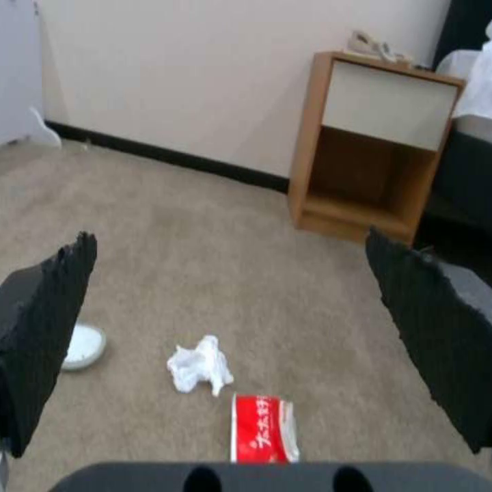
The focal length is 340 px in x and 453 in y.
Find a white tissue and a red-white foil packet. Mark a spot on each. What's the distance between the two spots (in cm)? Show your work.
White tissue: pixel (204, 363), depth ≈ 57.9 cm
Red-white foil packet: pixel (264, 428), depth ≈ 49.4 cm
Offset across the image ≈ 10.2 cm
Depth offset = 57.9 - 49.4 = 8.5 cm
Straight-line distance = sqrt(offset across the image^2 + depth offset^2) = sqrt(10.2^2 + 8.5^2) = 13.3 cm
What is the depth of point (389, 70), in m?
0.988
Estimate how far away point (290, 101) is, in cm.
134.3
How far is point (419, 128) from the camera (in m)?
1.026
